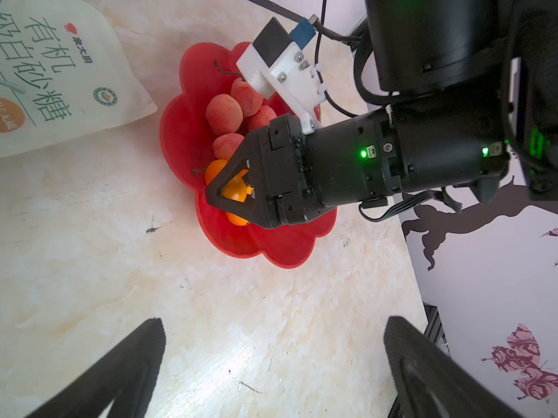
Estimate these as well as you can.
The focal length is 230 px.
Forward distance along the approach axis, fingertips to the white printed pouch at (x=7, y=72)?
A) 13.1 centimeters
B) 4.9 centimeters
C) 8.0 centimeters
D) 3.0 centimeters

A)

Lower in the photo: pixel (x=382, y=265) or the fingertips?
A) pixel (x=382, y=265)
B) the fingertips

B)

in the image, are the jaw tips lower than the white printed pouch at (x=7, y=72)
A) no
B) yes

B)

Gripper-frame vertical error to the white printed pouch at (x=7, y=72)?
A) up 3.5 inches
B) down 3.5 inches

A)

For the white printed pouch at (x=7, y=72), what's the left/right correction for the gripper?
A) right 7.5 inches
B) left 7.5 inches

B)

